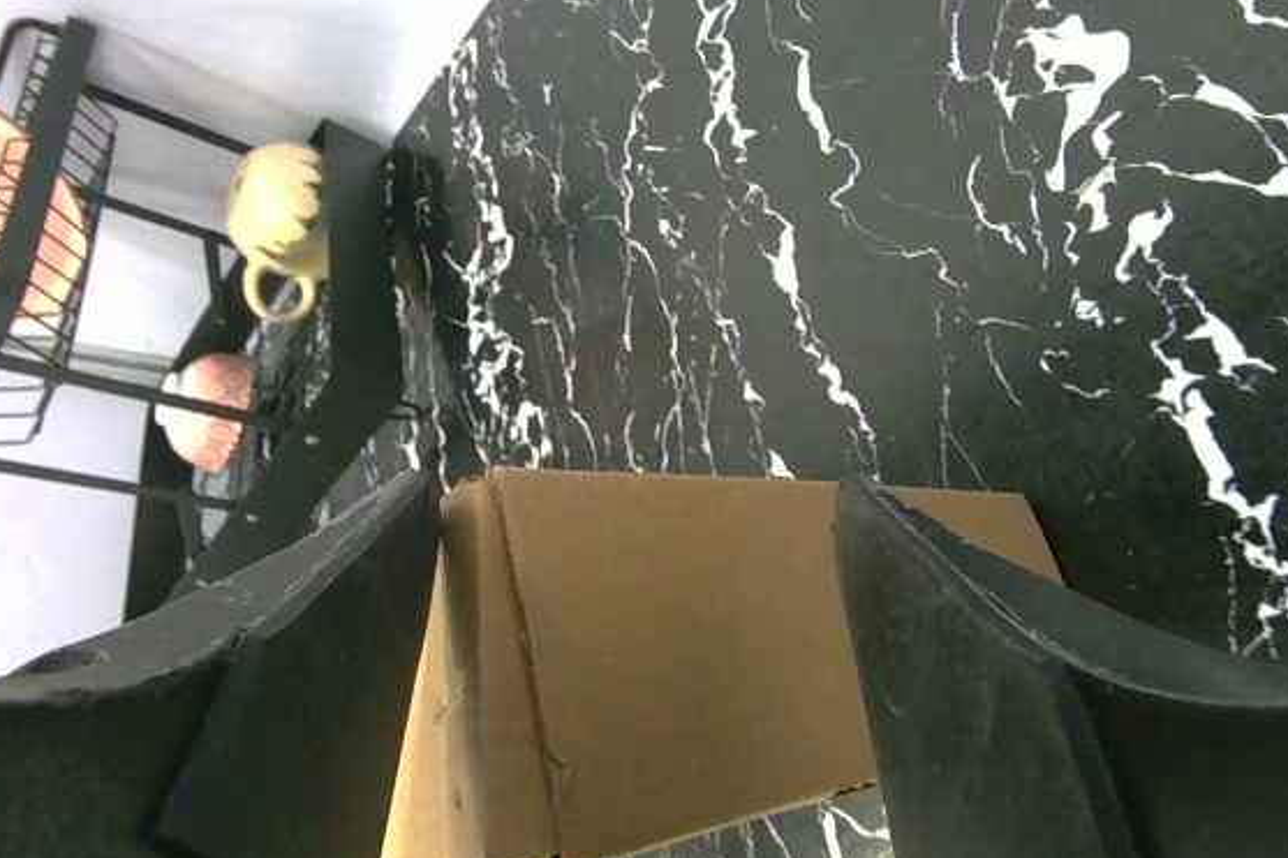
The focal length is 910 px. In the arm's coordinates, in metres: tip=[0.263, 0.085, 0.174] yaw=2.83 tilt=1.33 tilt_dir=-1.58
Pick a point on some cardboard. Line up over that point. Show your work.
Cardboard: pixel (639, 681)
Where the gripper would land: (1102, 561)
Gap right in the image ≈ -0.003 m
Gap up in the image ≈ -0.028 m
Image right, in the arm's axes = (cos(yaw), sin(yaw)) = (cos(2.83), sin(2.83)) = (-0.952, 0.307)
Image up, in the arm's axes = (-sin(yaw), cos(yaw)) = (-0.307, -0.952)
Move = gap right × image right + gap up × image up = -0.003 × (-0.952, 0.307) + (-0.028) × (-0.307, -0.952) = (0.011, 0.026) m
Goal = tip + move = (0.263, 0.085) + (0.011, 0.026) = (0.274, 0.111) m
Distance to move = √(0.011² + 0.026²) = 0.028 m
Already lined up (within 0.02 m)? 0.028 ≥ 0.02, so no
